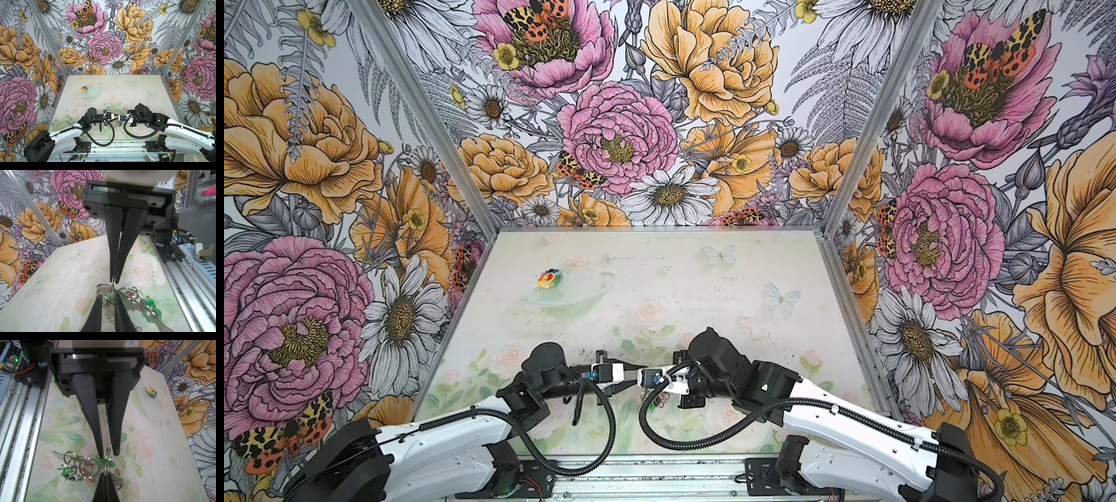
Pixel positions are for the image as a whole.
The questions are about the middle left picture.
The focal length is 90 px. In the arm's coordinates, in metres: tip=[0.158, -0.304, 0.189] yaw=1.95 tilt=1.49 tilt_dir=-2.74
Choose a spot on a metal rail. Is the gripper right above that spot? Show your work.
Metal rail: pixel (192, 282)
Spot straight below the gripper: (107, 301)
Error right in the picture ≈ 0.180 m
Error up in the picture ≈ 0.107 m
Picture right, in the arm's axes = (cos(yaw), sin(yaw)) = (cos(1.95), sin(1.95)) = (-0.370, 0.929)
Picture up, in the arm's axes = (-sin(yaw), cos(yaw)) = (-0.929, -0.370)
Move = error right × picture right + error up × picture up = 0.180 × (-0.370, 0.929) + 0.107 × (-0.929, -0.370) = (-0.166, 0.128) m
New position = tip + move = (0.158, -0.304) + (-0.166, 0.128) = (-0.008, -0.176) m
Length of the move = √((-0.166)² + 0.128²) = 0.210 m
Lined up (within 0.02 m)? 0.210 ≥ 0.02, so no
